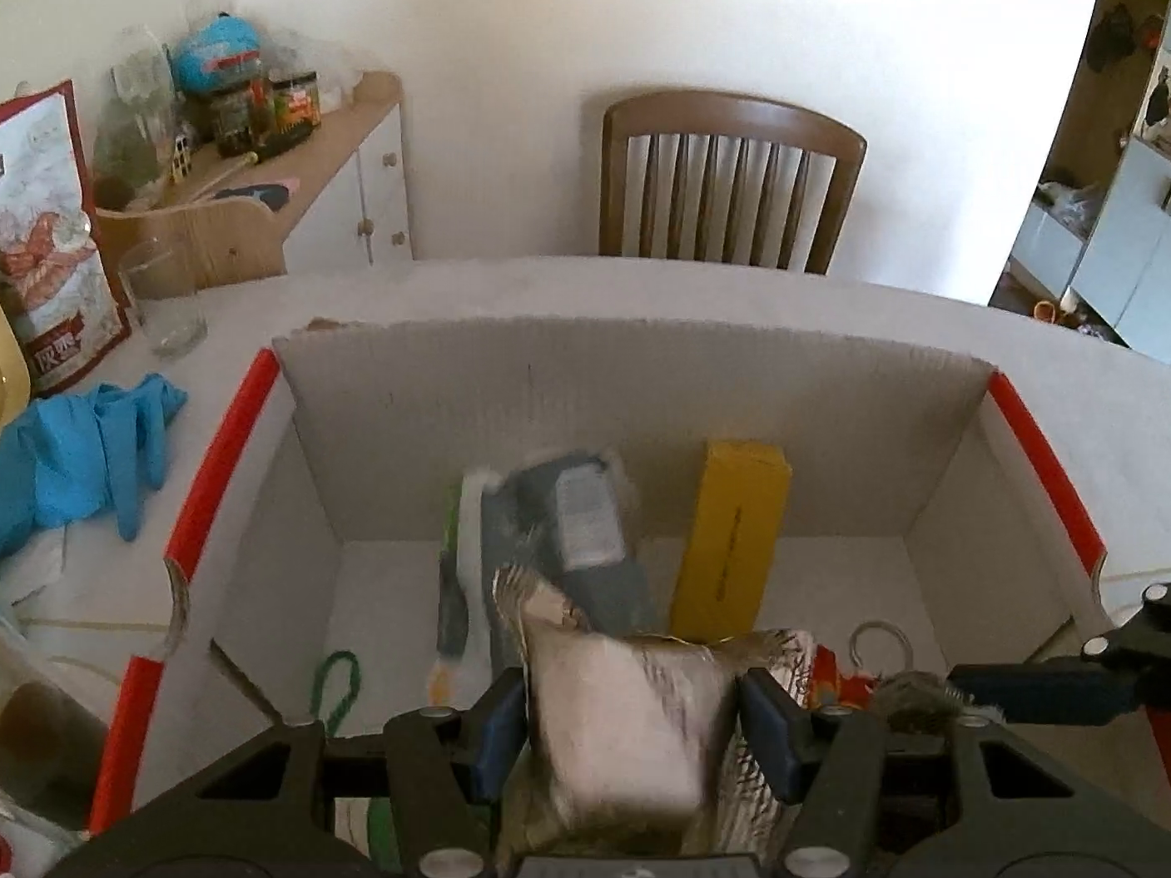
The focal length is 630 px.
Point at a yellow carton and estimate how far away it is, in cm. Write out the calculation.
Pixel: (730, 532)
Edges: (690, 533), (773, 552)
Span in the image = √((773 − 690)² + (552 − 533)²) = 85 px
Actual span ≈ 3.0 cm
Depth = focal length × actual span / span in the image = 630 × 3.0 / 85 = 22.2 cm
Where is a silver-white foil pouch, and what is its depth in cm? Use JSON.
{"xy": [626, 727], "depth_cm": 12.1}
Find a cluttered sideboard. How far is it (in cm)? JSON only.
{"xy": [310, 178], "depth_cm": 48.9}
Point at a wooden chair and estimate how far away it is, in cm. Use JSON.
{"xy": [726, 186], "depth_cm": 93.5}
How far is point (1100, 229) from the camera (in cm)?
176.4
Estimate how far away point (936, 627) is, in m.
0.254
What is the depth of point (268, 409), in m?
0.173
